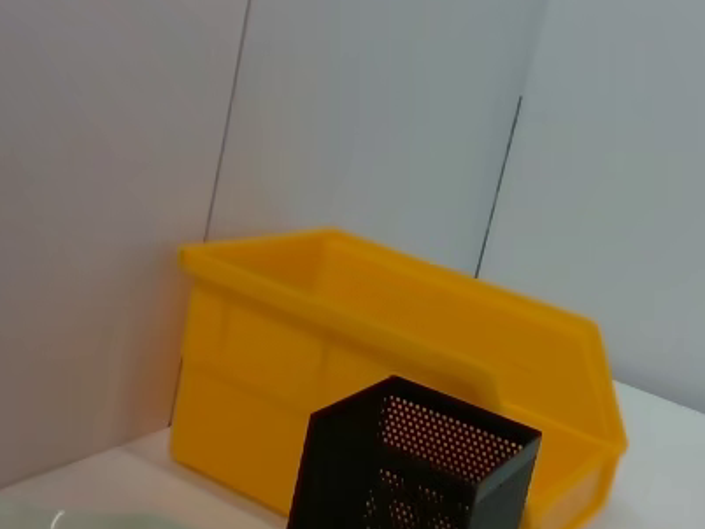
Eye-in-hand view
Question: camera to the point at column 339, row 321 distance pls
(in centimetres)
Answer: 50.5

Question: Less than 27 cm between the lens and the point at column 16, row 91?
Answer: no

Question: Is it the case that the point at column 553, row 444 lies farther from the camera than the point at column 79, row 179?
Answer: yes

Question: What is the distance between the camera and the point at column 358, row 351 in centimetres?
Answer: 50.2

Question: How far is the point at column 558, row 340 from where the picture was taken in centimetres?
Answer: 58.7

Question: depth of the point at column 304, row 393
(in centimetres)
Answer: 52.5

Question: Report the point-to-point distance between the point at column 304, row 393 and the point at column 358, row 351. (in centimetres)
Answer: 4.1

